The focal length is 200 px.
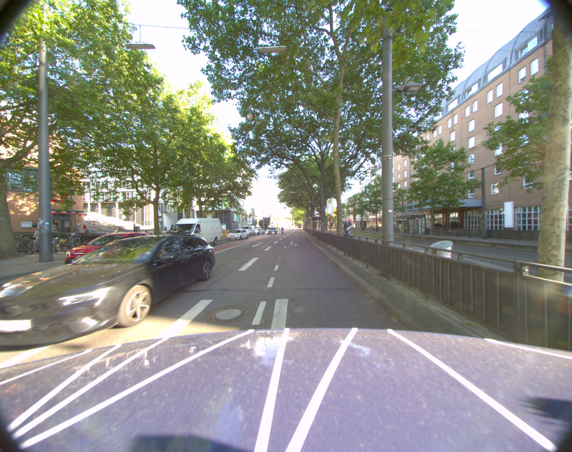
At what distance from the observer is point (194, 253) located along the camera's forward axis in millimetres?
5678

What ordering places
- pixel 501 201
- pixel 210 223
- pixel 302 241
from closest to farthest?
pixel 210 223 → pixel 302 241 → pixel 501 201

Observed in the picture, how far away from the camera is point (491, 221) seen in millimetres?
30204

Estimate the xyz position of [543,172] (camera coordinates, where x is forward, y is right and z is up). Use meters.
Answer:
(13.92, 17.76, 3.84)

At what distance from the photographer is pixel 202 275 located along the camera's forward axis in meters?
5.76

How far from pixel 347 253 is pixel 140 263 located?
7.16 m

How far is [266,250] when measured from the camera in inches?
570

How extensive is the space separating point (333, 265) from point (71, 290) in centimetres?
705

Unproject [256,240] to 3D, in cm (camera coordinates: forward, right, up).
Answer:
(2467, -369, -155)

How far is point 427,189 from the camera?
73.3ft

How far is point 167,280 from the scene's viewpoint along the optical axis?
4.12 m

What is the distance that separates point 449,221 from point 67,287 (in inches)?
1950

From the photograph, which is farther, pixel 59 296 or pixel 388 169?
pixel 388 169

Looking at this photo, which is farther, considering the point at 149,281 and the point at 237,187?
the point at 237,187

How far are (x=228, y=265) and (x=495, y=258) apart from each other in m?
12.8

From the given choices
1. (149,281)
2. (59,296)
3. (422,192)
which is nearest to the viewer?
(59,296)

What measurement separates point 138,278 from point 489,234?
2447cm

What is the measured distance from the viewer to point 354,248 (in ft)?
24.4

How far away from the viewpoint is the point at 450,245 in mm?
16471

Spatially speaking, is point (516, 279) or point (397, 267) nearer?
point (516, 279)

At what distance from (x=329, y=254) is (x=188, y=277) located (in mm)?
7181

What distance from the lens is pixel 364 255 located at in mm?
6437

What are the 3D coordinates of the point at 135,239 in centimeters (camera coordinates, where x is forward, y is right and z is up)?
(987, -744, -55)
